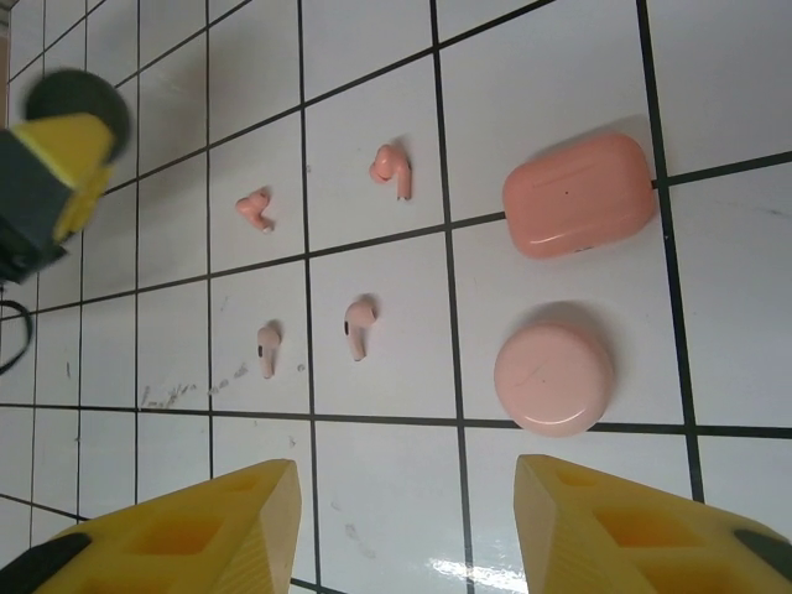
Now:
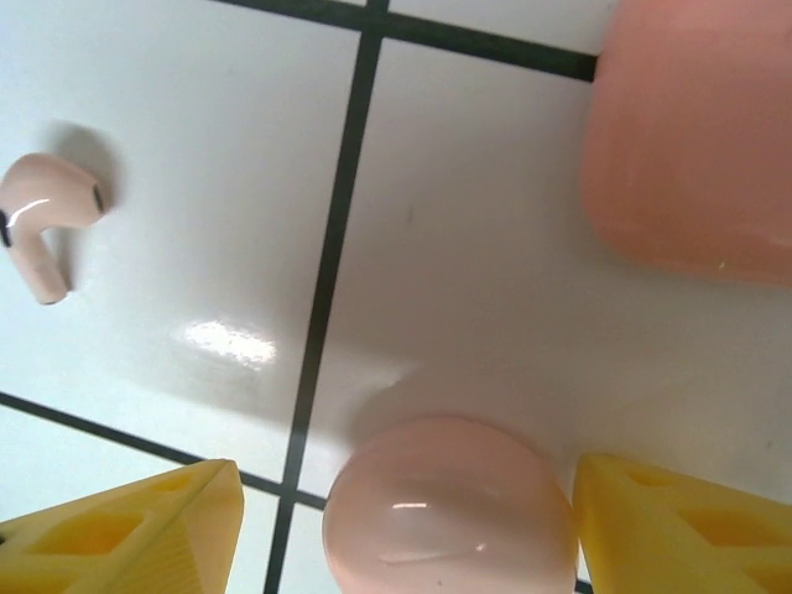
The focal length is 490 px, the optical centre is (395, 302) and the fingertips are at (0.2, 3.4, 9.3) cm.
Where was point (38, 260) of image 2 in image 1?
[356, 340]
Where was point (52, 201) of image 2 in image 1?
[360, 315]
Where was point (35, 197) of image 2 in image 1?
[355, 315]
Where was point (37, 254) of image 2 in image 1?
[355, 337]
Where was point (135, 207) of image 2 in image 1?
[386, 314]
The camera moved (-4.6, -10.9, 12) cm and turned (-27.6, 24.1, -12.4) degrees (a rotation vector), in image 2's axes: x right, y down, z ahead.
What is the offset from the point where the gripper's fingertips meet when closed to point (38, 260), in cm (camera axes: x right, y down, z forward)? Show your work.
In image 1: (356, 340)
Lens distortion: small
Without the rotation = (356, 340) rotated by (27.6, -24.1, 12.4) degrees = (129, 38)
Shift in y = 38 - 260 = -222 px
Pixels from centre = 38 - 302 = -264 px
Depth = (focal length · move down - pixels from centre · move ahead) / shift = (490 · (-10.9) - (-264) · 12) / (-222) = (-5341 - (-3168)) / (-222) = -2173 / (-222) = 9.8 cm
Right of the camera = (x - centre x) · depth / focal length = (38 - 395) · 9.8 / 490 = -7.1 cm
Down from the camera = (y - centre y) · depth / focal length = (260 - 302) · 9.8 / 490 = -0.8 cm
From the fingertips = (right, down, depth) - fingertips = (-7.1, -0.8, 9.8) - (0.2, 3.4, 9.3) = (-7.3, -4.2, 0.5) cm
Between the fingers? no
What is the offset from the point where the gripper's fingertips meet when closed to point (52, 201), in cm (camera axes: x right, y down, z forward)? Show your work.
In image 1: (360, 315)
Lens distortion: small
Without the rotation = (360, 315) rotated by (27.6, -24.1, 12.4) degrees = (138, 5)
Shift in y = 5 - 201 = -196 px
Pixels from centre = 5 - 302 = -297 px
Depth = (focal length · move down - pixels from centre · move ahead) / shift = (490 · (-10.9) - (-297) · 12) / (-196) = (-5341 - (-3564)) / (-196) = -1777 / (-196) = 9.1 cm
Right of the camera = (x - centre x) · depth / focal length = (52 - 395) · 9.1 / 490 = -6.4 cm
Down from the camera = (y - centre y) · depth / focal length = (201 - 302) · 9.1 / 490 = -1.9 cm
From the fingertips = (right, down, depth) - fingertips = (-6.4, -1.9, 9.1) - (0.2, 3.4, 9.3) = (-6.6, -5.3, -0.2) cm
Between the fingers? no
